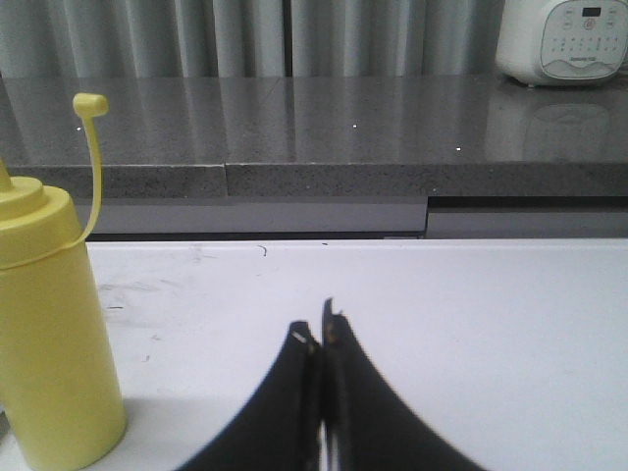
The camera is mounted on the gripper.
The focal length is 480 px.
What's the distance from the claw tips to the bottle @ 49,334? Report lengths in millimetres. Return JSON.
=> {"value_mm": 197}
